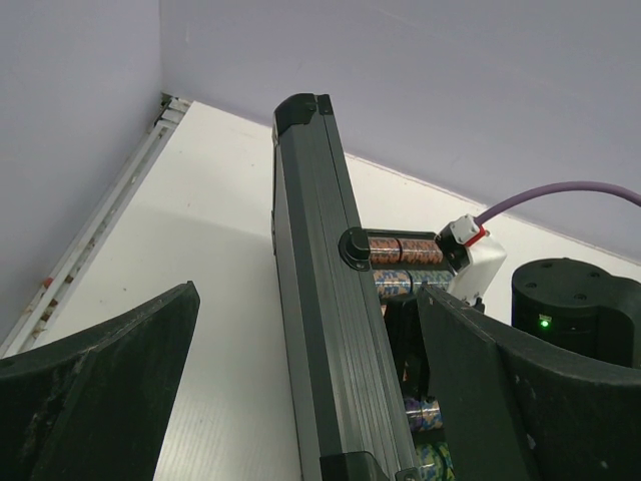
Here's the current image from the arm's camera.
Input: Answer this for the image: the spot at x=464, y=129 closer to the camera than the spot at x=505, y=456? Return a boolean.
Output: false
Input: Work out how far the spot at x=342, y=410 is from the camera's viewpoint. Round it. Write numbers in words.
Output: twenty centimetres
Input: Calculate the distance from the spot at x=457, y=430 to the spot at x=600, y=25. Round it. Write numbers in words.
Output: fifty-eight centimetres
Input: Hey, which is nearer the camera, the spot at x=326, y=105 or the spot at x=457, y=430?
Output: the spot at x=457, y=430
Input: Which is further into the scene, the spot at x=396, y=123 or the spot at x=600, y=25?
Output: the spot at x=396, y=123
Input: Report the point-to-point distance between the spot at x=464, y=129 and the spot at x=326, y=105. Round it. Write numbers in words.
Output: thirty-eight centimetres
